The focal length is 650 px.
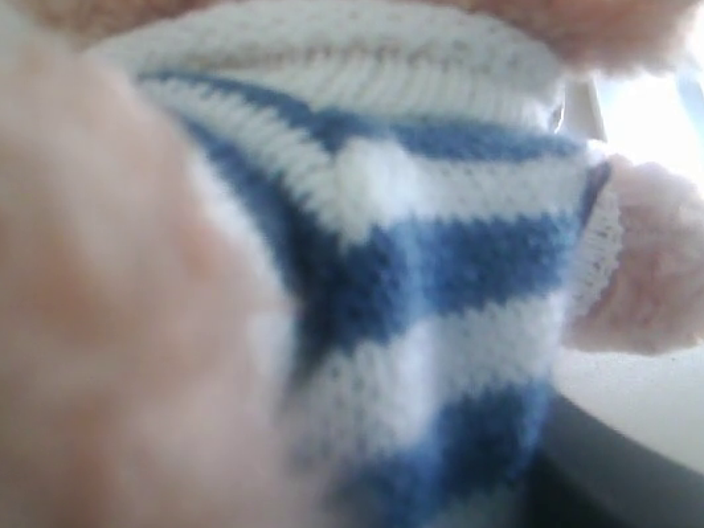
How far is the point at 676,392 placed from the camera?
15.49 inches

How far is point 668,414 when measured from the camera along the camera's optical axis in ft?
1.24

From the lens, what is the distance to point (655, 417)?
14.59 inches

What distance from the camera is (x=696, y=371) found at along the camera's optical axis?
16.39 inches

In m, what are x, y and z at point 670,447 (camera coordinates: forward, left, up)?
(0.368, -0.170, -0.098)

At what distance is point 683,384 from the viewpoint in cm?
40.1

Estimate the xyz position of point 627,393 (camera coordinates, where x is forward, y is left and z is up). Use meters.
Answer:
(0.363, -0.147, -0.068)

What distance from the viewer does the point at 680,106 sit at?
22.16 inches

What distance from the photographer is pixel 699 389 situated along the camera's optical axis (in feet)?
1.34

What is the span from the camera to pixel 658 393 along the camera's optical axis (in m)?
0.38

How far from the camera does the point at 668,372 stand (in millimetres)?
396
